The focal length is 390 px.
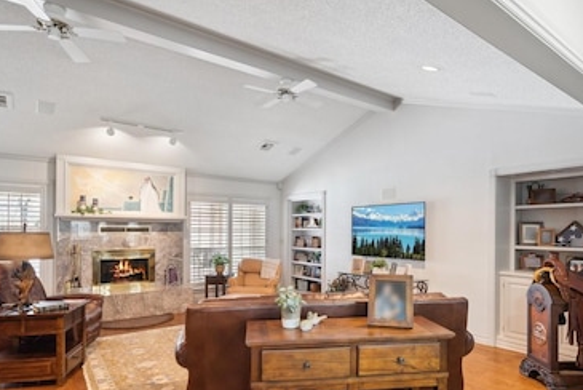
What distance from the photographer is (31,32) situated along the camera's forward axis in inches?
148

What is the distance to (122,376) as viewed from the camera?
11.5ft

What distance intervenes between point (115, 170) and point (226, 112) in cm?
216

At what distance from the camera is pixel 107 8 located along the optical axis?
3250 mm

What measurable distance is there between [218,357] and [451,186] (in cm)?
369

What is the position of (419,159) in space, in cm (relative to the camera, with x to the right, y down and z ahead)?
(179, -47, 543)

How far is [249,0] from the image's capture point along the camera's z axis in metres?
2.64

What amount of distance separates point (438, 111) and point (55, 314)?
486cm

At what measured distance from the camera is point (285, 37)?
3.28 meters

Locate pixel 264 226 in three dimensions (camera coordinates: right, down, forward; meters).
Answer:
(-0.52, 0.69, 8.16)

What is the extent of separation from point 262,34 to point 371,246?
369 cm

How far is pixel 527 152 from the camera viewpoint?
4249mm

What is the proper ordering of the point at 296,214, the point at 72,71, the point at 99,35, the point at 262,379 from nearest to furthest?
1. the point at 262,379
2. the point at 99,35
3. the point at 72,71
4. the point at 296,214

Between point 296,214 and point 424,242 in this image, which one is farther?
point 296,214

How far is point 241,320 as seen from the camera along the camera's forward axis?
8.49 feet

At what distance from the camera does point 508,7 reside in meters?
1.21

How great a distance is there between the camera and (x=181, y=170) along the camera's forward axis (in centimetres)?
695

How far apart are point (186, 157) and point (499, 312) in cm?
516

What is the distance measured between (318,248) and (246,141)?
7.88 feet

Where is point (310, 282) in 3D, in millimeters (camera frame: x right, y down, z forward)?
(403, 1730, 7518)

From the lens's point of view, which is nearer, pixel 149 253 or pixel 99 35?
pixel 99 35

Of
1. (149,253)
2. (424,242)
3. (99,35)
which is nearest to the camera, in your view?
(99,35)

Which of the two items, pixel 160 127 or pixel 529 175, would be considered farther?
pixel 160 127
